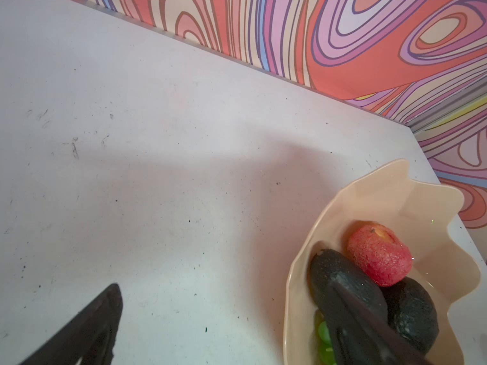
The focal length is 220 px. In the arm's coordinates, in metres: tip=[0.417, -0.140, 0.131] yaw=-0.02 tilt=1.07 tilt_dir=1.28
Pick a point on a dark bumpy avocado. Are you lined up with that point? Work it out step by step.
Dark bumpy avocado: at (332, 269)
Where the gripper would land if lowered vertically: (160, 306)
Gap right in the image ≈ 0.145 m
Gap up in the image ≈ 0.027 m
Image right, in the arm's axes = (cos(yaw), sin(yaw)) = (cos(-0.02), sin(-0.02)) = (1.000, -0.020)
Image up, in the arm's axes = (-sin(yaw), cos(yaw)) = (0.020, 1.000)
Move = gap right * image right + gap up * image up = 0.145 * (1.000, -0.020) + 0.027 * (0.020, 1.000) = (0.146, 0.024) m
Target = tip + move = (0.417, -0.140) + (0.146, 0.024) = (0.563, -0.116) m
Distance to move = sqrt(0.146^2 + 0.024^2) = 0.148 m
Lined up (within 0.02 m)? 0.148 >= 0.02, so no
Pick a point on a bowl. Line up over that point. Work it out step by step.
Bowl: at (415, 207)
Where the gripper would land if lowered vertically: (160, 306)
Gap right in the image ≈ 0.250 m
Gap up in the image ≈ 0.088 m
Image right, in the arm's axes = (cos(yaw), sin(yaw)) = (cos(-0.02), sin(-0.02)) = (1.000, -0.020)
Image up, in the arm's axes = (-sin(yaw), cos(yaw)) = (0.020, 1.000)
Move = gap right * image right + gap up * image up = 0.250 * (1.000, -0.020) + 0.088 * (0.020, 1.000) = (0.252, 0.083) m
Target = tip + move = (0.417, -0.140) + (0.252, 0.083) = (0.669, -0.057) m
Distance to move = sqrt(0.252^2 + 0.083^2) = 0.265 m
Lined up already (within 0.02 m)? 0.265 >= 0.02, so no
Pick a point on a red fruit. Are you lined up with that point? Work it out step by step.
Red fruit: at (379, 254)
Where the gripper would land if lowered vertically: (160, 306)
Gap right in the image ≈ 0.194 m
Gap up in the image ≈ 0.041 m
Image right, in the arm's axes = (cos(yaw), sin(yaw)) = (cos(-0.02), sin(-0.02)) = (1.000, -0.020)
Image up, in the arm's axes = (-sin(yaw), cos(yaw)) = (0.020, 1.000)
Move = gap right * image right + gap up * image up = 0.194 * (1.000, -0.020) + 0.041 * (0.020, 1.000) = (0.195, 0.037) m
Target = tip + move = (0.417, -0.140) + (0.195, 0.037) = (0.612, -0.103) m
Distance to move = sqrt(0.195^2 + 0.037^2) = 0.198 m
Lined up (within 0.02 m)? 0.198 >= 0.02, so no
